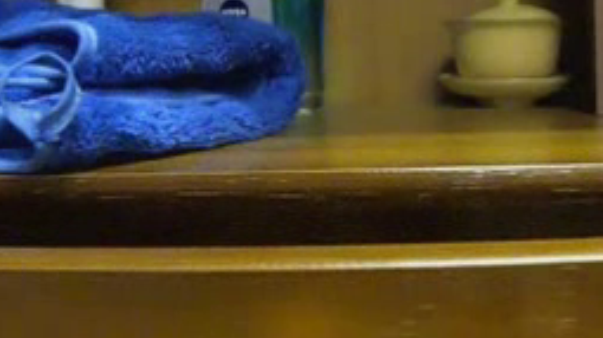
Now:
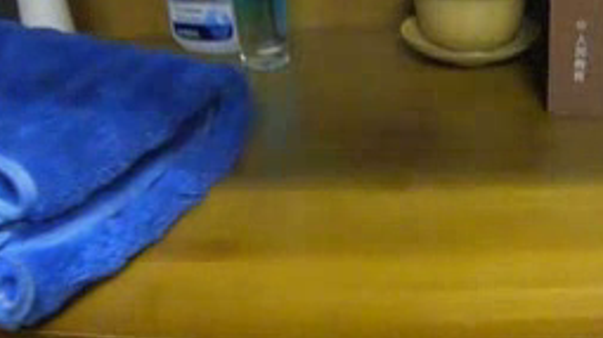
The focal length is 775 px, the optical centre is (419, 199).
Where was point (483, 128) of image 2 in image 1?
[536, 118]
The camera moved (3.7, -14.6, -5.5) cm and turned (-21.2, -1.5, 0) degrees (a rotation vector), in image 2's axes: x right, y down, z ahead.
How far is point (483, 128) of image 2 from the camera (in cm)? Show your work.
In image 1: (536, 118)
Lens distortion: too large to triangulate
Depth ≈ 40.7 cm
